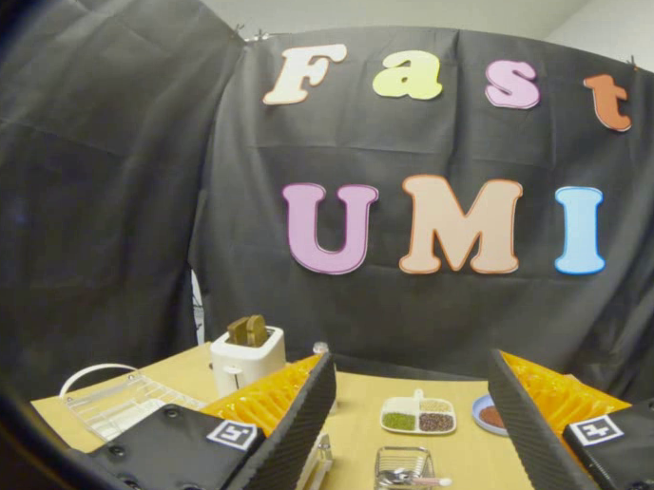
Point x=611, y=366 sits 59.9 centimetres from the camera.
